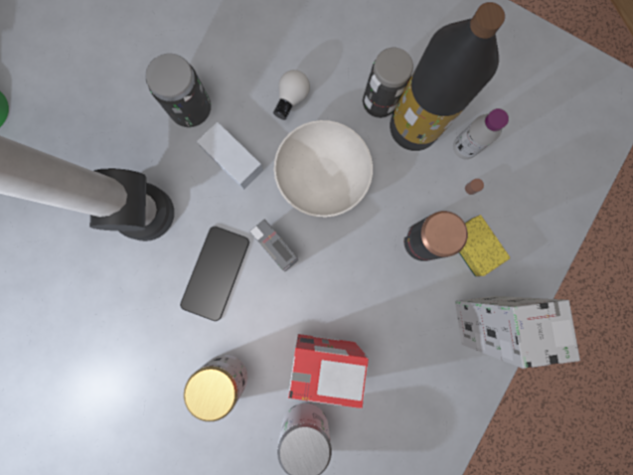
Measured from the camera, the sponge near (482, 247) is 27.3 inches away.
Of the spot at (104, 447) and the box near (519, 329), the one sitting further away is the spot at (104, 447).
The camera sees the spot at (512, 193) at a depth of 29.2 inches.
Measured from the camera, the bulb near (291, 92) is 27.7 inches away.
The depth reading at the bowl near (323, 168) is 28.9 inches.
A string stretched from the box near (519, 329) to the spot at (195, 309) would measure 18.7 inches.
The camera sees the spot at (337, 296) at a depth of 28.1 inches.
